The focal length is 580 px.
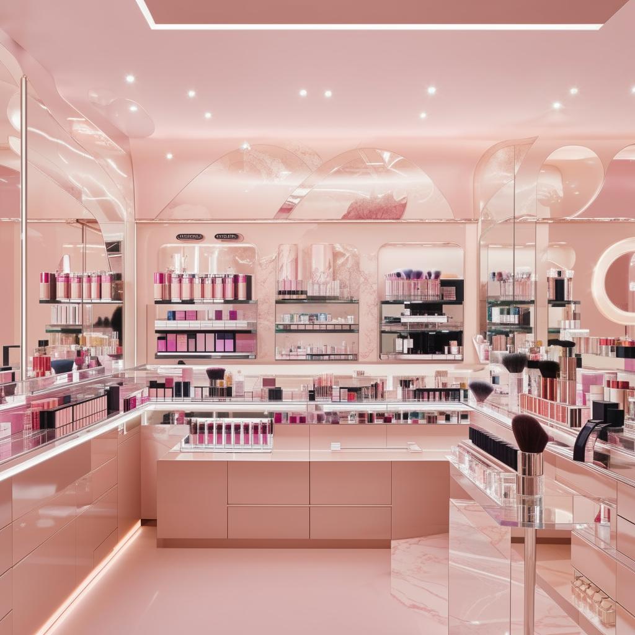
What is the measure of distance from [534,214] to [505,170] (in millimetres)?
462

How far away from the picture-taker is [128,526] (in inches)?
168

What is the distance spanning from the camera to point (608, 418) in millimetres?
2629

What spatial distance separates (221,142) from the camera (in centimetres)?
514

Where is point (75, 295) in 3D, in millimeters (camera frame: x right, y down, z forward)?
(-1765, -160, 4199)

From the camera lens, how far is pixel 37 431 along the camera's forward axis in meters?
3.10

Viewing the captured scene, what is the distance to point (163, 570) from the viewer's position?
3.80 meters

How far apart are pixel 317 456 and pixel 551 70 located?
3063 millimetres

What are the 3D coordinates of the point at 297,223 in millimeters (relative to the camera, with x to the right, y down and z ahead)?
(-187, -872, 5344)

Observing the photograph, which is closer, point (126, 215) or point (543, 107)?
point (543, 107)

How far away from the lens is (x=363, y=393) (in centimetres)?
466

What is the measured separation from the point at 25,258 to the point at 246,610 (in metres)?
2.41

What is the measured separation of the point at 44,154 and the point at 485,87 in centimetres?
296

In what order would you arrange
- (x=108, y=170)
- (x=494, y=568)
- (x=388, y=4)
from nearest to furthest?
(x=494, y=568), (x=388, y=4), (x=108, y=170)

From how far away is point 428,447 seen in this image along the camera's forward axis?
4.34 metres

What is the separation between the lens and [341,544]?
418 cm

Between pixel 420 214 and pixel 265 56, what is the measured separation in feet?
7.52

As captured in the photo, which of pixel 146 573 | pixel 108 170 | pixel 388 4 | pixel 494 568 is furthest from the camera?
pixel 108 170

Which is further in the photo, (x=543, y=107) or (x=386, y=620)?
(x=543, y=107)

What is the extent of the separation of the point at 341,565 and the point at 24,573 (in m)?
2.01

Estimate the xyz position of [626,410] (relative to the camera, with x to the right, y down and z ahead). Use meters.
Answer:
(1.47, 0.44, 2.75)

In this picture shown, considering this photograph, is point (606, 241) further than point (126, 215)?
No

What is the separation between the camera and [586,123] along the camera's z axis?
14.4ft
